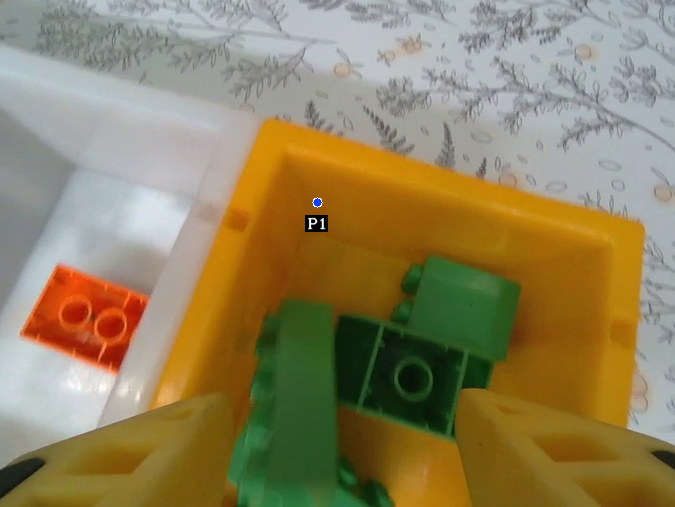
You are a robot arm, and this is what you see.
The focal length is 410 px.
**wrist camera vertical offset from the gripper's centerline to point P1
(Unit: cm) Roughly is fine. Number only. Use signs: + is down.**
-2

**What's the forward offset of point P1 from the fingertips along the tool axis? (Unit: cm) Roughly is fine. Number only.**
8

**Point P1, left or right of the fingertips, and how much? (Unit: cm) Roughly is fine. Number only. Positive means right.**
-1

